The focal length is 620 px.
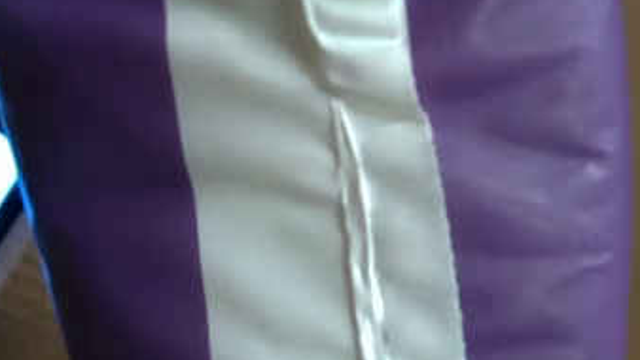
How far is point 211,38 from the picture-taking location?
6.2 cm

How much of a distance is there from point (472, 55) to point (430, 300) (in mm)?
27

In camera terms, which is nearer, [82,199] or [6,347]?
[82,199]

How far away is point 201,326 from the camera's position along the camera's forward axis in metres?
0.066

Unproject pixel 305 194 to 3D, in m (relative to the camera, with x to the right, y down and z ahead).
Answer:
(-0.001, 0.001, 0.065)

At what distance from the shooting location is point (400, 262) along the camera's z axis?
0.067 meters

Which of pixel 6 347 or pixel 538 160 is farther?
pixel 6 347

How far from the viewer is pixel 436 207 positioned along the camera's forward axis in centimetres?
6.7

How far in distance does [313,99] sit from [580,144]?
0.108 ft

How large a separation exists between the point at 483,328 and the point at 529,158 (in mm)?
20

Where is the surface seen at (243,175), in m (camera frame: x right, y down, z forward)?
(-0.008, -0.001, 0.064)

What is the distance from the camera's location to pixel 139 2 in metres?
0.062

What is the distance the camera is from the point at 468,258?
2.69 inches

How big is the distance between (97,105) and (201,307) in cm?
2.4

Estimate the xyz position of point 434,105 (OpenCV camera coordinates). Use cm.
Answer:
(1.3, -0.8, 6.6)

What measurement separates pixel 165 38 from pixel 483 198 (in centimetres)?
3.8

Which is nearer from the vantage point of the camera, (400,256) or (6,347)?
(400,256)

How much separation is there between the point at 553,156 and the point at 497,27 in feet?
0.054

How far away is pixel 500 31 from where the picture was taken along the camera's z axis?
0.068 m

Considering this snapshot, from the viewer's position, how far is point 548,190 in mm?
71

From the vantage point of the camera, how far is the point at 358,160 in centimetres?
6.4
